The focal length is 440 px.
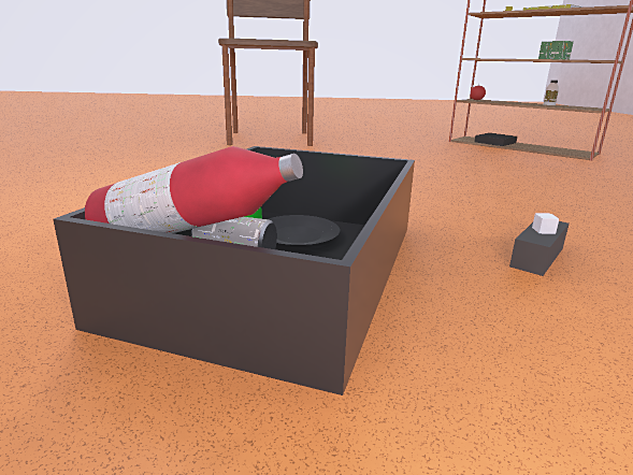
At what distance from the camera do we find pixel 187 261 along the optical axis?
52.6 cm

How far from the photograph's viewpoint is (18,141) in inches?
79.03

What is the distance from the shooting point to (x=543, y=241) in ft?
2.76

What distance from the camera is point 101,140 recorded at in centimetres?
208.9

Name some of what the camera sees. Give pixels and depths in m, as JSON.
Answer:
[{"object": "plate", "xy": [303, 229], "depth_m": 1.019}, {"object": "block", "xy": [537, 249], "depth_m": 0.828}, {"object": "bottle", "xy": [193, 191], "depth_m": 0.525}, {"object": "cube", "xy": [545, 224], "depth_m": 0.871}]

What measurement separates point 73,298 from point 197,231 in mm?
192

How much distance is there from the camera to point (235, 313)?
0.53m

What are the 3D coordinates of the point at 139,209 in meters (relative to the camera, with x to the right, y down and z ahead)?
(-0.228, -0.037, 0.563)

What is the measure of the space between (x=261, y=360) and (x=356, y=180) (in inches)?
23.40

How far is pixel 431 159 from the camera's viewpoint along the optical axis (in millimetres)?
1858

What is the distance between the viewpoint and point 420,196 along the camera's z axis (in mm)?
1331

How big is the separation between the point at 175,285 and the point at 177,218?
0.08 metres

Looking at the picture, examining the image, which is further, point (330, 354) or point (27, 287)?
point (27, 287)

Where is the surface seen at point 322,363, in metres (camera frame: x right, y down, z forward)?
(0.008, 0.148, 0.515)

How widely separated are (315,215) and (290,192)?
0.08 metres

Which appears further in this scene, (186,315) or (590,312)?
(590,312)

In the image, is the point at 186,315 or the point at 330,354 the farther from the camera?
the point at 186,315

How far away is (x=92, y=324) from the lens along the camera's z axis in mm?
618
